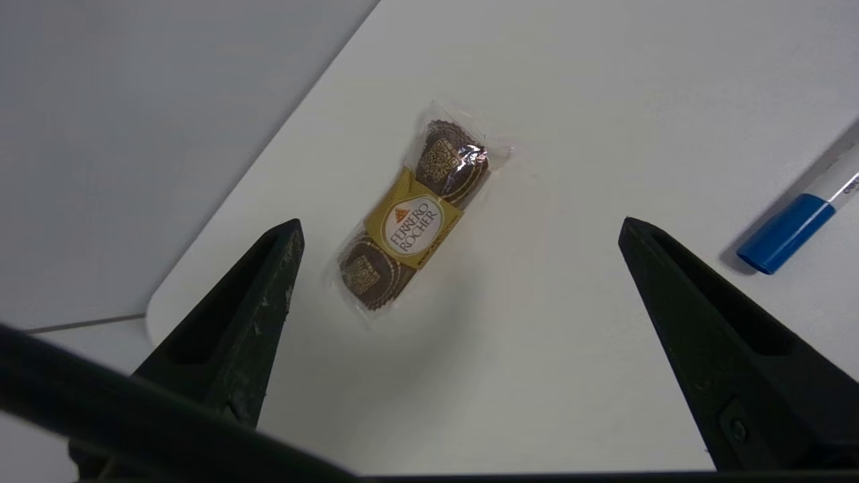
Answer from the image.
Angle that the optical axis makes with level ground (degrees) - 72°
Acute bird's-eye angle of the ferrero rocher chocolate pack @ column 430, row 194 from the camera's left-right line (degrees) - 52°
